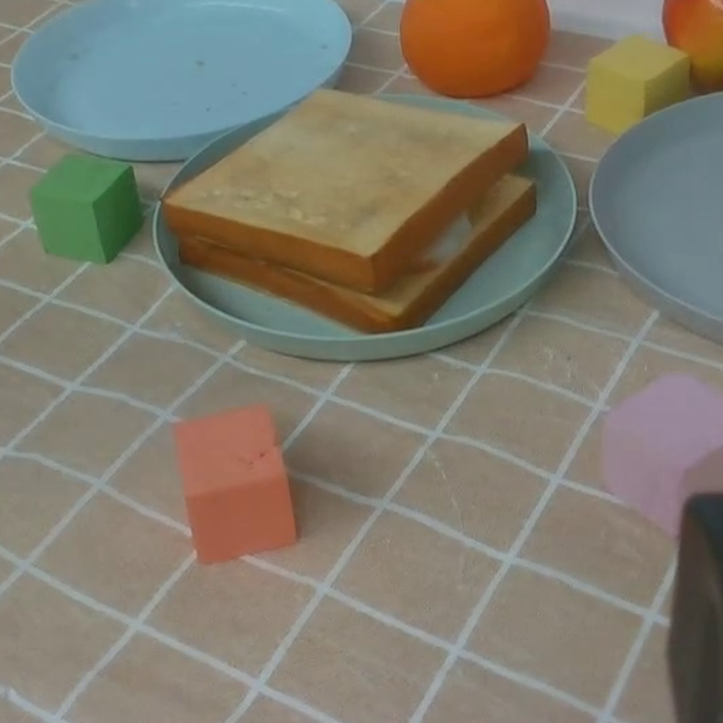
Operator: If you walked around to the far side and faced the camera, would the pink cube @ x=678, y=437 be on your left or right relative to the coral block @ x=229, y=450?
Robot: left
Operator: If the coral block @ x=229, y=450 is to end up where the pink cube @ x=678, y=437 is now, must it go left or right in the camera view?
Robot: right
